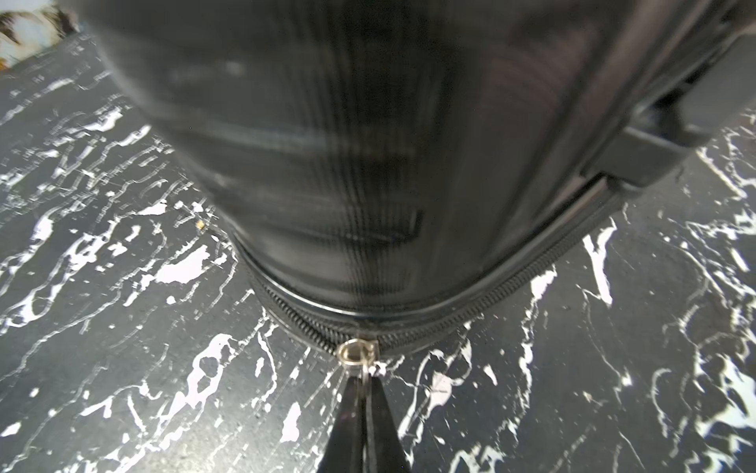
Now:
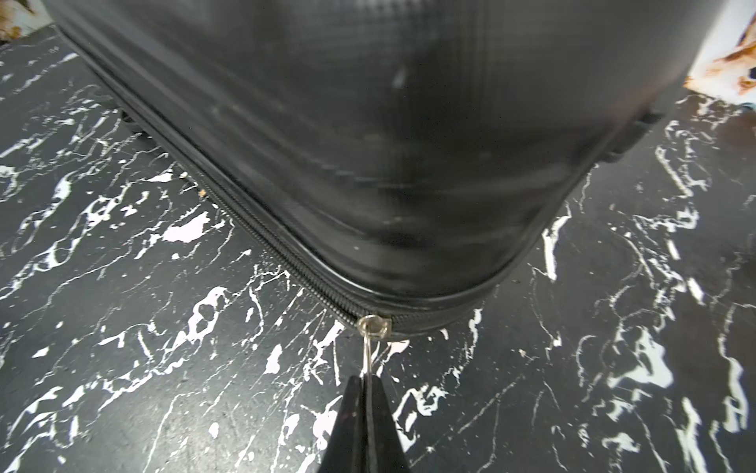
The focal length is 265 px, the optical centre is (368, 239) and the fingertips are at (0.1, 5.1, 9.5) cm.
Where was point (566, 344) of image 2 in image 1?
[637, 382]
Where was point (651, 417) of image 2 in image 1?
out of view
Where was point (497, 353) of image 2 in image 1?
[558, 398]
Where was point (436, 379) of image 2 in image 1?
[489, 437]
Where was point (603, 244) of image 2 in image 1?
[659, 258]
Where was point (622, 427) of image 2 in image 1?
out of view
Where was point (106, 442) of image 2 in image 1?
out of view
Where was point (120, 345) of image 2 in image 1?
[107, 415]
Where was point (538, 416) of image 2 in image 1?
out of view
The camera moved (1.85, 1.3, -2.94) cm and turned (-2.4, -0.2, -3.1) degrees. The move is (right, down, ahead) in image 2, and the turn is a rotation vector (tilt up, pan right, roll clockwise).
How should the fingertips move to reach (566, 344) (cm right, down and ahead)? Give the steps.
Same point in image 1: (637, 382)
Lens distortion: small
With the camera's turn undone = (637, 382) rotated by (2.4, 0.2, 3.1) degrees = (625, 382)
Disparity in x = 625 - 566 = 59 px
Pixels from centre = 625 - 368 = 257 px
Depth = (focal length * move right - pixels from centre * move ahead) / disparity = (265 * 1.85 - 257 * (-2.94)) / 59 = (490.25 - (-755.58)) / 59 = 1245.83 / 59 = 21.1 cm
Right of the camera: about 15.8 cm
Down from the camera: about 7.8 cm
Offset = (right, down, depth) - fingertips = (15.8, 7.8, 21.1) - (0.1, 5.1, 9.5) = (15.7, 2.7, 11.6) cm
If I closed now, would that point be between the fingertips? no
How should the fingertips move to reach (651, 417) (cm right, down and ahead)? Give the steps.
Same point in image 1: out of view, so can't triangulate
Depth: about 18.3 cm
Right of the camera: about 19.7 cm
Down from the camera: about 11.5 cm
Offset = (right, down, depth) - fingertips = (19.7, 11.5, 18.3) - (0.1, 5.1, 9.5) = (19.6, 6.4, 8.8) cm
If I closed now, would that point be between the fingertips? no
